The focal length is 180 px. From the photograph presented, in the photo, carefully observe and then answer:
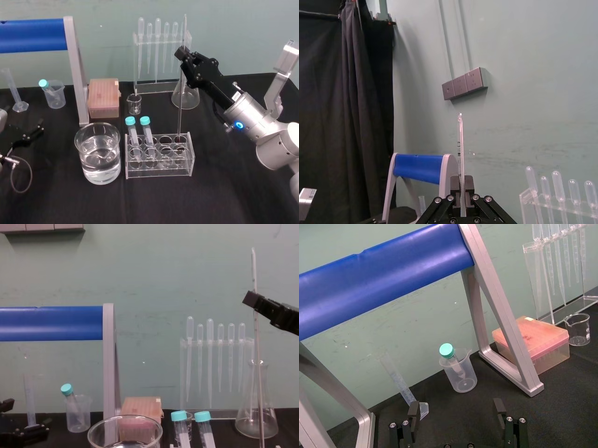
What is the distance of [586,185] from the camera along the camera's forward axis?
0.29 meters

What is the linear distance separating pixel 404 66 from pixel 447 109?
551mm

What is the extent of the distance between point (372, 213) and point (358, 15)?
1.09 m

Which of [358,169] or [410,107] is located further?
[410,107]

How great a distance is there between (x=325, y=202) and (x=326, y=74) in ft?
2.52

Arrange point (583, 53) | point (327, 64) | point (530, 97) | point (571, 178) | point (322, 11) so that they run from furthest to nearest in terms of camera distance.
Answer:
point (322, 11) → point (327, 64) → point (530, 97) → point (571, 178) → point (583, 53)

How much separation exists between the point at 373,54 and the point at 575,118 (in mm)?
1258

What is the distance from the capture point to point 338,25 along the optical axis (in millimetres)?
1231

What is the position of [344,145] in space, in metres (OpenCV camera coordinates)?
(-0.636, 0.185, 1.093)

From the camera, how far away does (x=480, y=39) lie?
80.8cm

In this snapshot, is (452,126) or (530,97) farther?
(452,126)

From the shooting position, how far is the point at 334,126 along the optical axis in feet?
3.65

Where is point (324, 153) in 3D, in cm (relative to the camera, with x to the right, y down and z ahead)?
(-75.1, 22.9, 108.8)

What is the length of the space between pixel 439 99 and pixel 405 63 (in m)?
0.47

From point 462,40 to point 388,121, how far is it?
741 mm

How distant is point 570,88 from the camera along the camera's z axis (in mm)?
564

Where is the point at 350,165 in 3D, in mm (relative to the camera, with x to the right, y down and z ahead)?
(-543, 277, 999)

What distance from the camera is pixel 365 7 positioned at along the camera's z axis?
42.87 inches

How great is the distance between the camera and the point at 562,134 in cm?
58.8

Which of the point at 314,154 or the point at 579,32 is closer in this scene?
the point at 579,32

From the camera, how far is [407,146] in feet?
4.55

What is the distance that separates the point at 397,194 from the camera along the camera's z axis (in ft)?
4.71

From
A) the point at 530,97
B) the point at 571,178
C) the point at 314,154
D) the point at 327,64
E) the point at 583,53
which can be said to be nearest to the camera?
the point at 583,53
